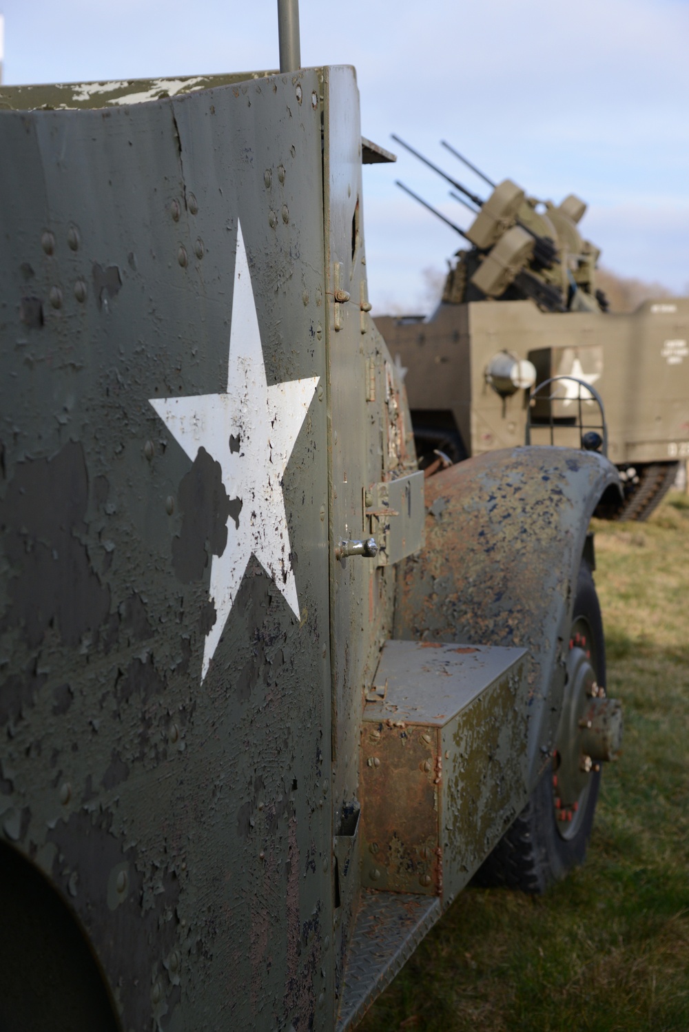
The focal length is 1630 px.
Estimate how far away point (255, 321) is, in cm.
254.3
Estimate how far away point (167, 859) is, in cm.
237.9
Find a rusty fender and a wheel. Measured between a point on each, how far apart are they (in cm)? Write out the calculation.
Rusty fender: at (506, 565), depth ~ 368.0 cm
Wheel: at (568, 770), depth ~ 396.7 cm
Offset across the image ~ 53.8 cm
Depth offset = 396.7 - 368.0 = 28.7 cm
Total distance = sqrt(offset across the image**2 + depth offset**2) = sqrt(53.8**2 + 28.7**2) = 61.0 cm
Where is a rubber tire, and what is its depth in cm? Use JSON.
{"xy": [535, 822], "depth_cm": 386.5}
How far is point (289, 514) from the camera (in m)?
2.634
